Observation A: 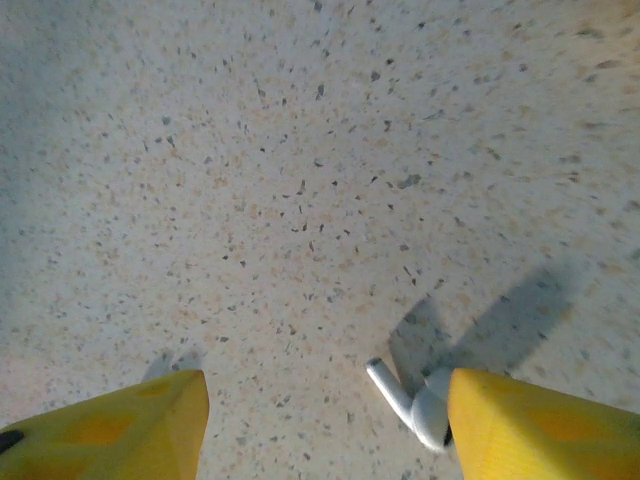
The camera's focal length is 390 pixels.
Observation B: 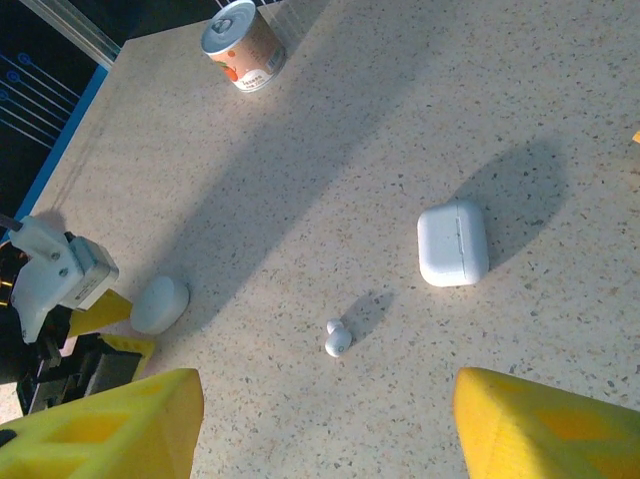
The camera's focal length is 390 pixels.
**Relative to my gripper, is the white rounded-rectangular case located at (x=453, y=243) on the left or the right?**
From the hand's current position, the white rounded-rectangular case located at (x=453, y=243) is to the right.

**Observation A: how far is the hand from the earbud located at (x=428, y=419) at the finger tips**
The earbud located at (x=428, y=419) sits 4.1 centimetres from the gripper's fingertips.

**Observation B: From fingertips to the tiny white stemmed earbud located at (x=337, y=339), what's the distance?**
The distance from the fingertips to the tiny white stemmed earbud located at (x=337, y=339) is 18.7 centimetres.

